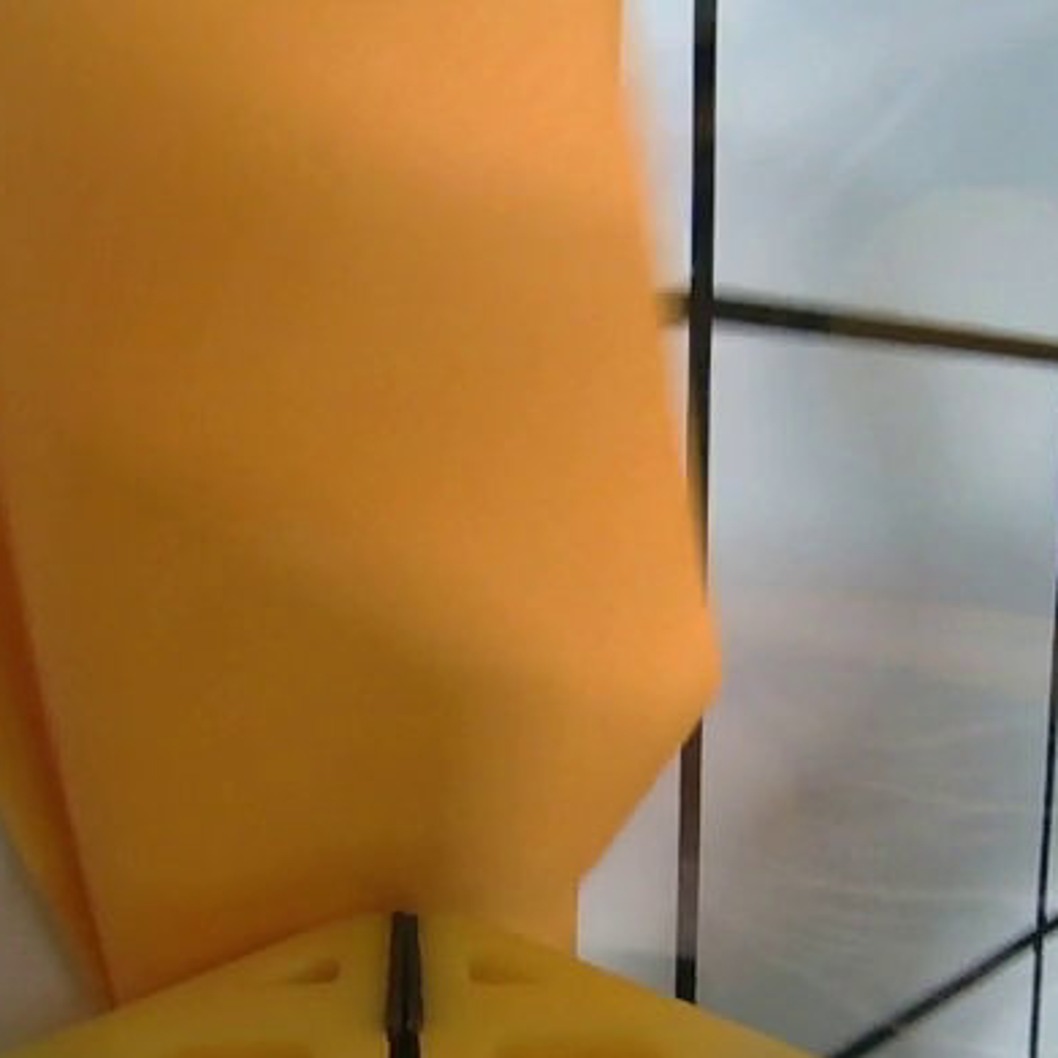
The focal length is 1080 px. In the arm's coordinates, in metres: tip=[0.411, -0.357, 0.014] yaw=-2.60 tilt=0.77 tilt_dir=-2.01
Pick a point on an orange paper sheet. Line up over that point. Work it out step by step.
Orange paper sheet: pixel (188, 259)
Spot straight below the gripper: (382, 948)
Error right in the picture: about -0.019 m
Error up in the picture: about 0.058 m
Picture right, in the arm's axes = (cos(yaw), sin(yaw)) = (cos(-2.60), sin(-2.60)) = (-0.857, -0.516)
Picture up, in the arm's axes = (-sin(yaw), cos(yaw)) = (0.516, -0.857)
Move = error right * picture right + error up * picture up = -0.019 * (-0.857, -0.516) + 0.058 * (0.516, -0.857) = (0.046, -0.040) m
New position = tip + move = (0.411, -0.357) + (0.046, -0.040) = (0.457, -0.397) m
Length of the move = sqrt(0.046^2 + (-0.040)^2) = 0.061 m
Already lined up (within 0.02 m)? 0.061 >= 0.02, so no
